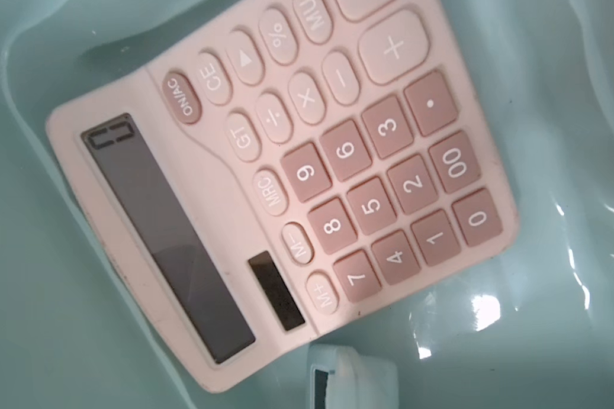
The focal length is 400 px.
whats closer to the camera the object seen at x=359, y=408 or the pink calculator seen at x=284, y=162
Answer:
The nearer one is the object seen at x=359, y=408.
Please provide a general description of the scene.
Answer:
A pink calculator with round-edged function keys and darker pink number keys lies at an angle on a glossy, pale blue-green surface. Its display and a small dark panel are visible on its face. A pale blue object with a dark slot is partly visible at the bottom edge of the image.
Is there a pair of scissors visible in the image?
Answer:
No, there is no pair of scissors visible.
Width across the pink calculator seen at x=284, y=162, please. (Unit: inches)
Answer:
Close to 5.6 in.
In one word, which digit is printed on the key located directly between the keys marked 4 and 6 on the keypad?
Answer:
Five
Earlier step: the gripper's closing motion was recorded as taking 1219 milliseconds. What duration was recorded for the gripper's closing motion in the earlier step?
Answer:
The recorded duration was 1219 milliseconds.
